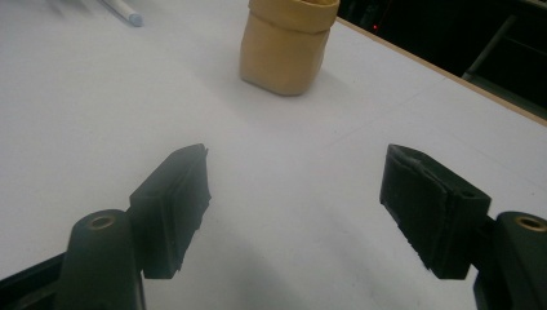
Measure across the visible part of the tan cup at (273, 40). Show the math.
True size: about 6.5 cm
Opposite edges: (244, 34), (323, 50)
Apparent size = sqrt((323 - 244)^2 + (50 - 34)^2) = 81 px
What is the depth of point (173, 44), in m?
0.275
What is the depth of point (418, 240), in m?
0.080
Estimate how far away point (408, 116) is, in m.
0.272
